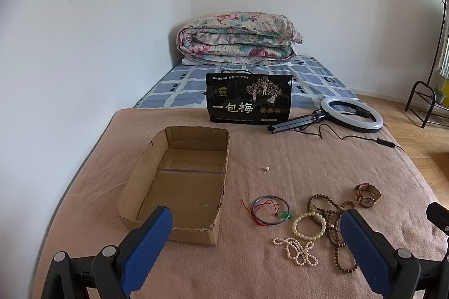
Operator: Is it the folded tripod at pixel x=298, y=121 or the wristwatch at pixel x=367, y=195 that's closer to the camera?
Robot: wristwatch
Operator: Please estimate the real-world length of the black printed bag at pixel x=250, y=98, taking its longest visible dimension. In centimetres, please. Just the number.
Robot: 23.9
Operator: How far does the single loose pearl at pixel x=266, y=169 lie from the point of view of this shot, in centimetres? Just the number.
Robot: 45.0
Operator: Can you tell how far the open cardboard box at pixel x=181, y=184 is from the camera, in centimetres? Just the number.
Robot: 39.6
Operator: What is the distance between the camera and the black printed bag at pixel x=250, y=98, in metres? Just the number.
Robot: 0.551
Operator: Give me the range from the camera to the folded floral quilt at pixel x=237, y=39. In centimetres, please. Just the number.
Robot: 105.4
